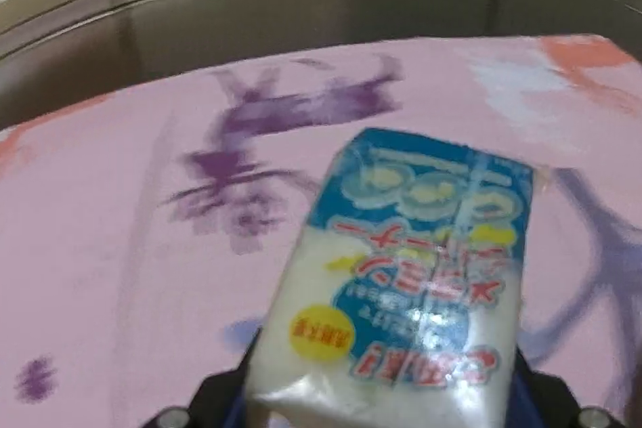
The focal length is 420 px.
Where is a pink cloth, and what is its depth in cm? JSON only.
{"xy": [91, 259], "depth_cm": 20.2}
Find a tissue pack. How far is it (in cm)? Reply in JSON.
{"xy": [384, 348], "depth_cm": 8.0}
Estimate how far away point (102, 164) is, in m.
0.259
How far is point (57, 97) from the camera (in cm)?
40.4
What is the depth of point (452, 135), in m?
0.291
